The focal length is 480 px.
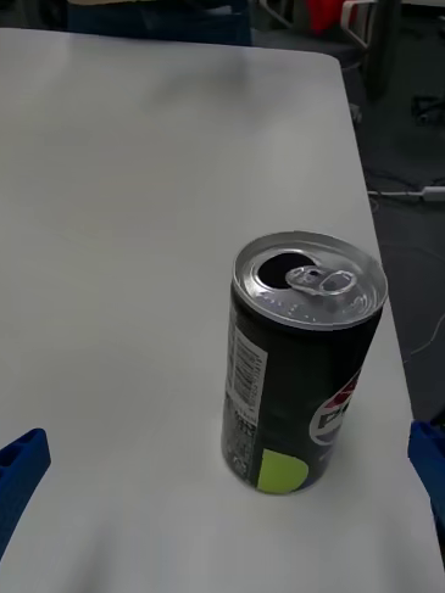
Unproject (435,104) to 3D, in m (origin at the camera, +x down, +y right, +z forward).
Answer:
(-1.101, 1.219, 2.709)

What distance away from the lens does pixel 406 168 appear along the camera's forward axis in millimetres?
2279

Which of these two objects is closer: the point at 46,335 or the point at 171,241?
the point at 46,335

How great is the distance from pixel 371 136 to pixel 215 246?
8.224 feet

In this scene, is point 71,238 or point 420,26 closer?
point 71,238

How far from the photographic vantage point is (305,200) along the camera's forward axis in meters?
0.413

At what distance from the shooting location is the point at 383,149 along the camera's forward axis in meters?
2.453

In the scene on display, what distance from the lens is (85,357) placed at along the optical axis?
269mm

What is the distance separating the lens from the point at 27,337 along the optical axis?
27.9cm

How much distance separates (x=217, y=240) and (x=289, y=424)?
211 millimetres

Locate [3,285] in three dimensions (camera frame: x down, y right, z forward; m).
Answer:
(-0.007, -0.143, 0.314)

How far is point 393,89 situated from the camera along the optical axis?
10.478 feet

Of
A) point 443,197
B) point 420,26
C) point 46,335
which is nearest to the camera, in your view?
point 46,335

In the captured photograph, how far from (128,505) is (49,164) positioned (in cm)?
34.5

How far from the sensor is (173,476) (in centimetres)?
21.5

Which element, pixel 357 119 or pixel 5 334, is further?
pixel 357 119

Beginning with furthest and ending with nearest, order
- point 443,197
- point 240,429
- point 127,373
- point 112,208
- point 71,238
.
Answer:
point 443,197 > point 112,208 > point 71,238 > point 127,373 > point 240,429

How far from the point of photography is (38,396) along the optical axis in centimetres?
24.7

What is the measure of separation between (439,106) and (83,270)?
292.3 cm

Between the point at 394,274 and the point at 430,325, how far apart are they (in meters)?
0.264

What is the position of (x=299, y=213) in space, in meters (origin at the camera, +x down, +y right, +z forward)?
(-0.069, 0.064, 0.397)

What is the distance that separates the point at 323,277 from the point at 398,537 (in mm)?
120

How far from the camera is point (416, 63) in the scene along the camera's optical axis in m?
3.651
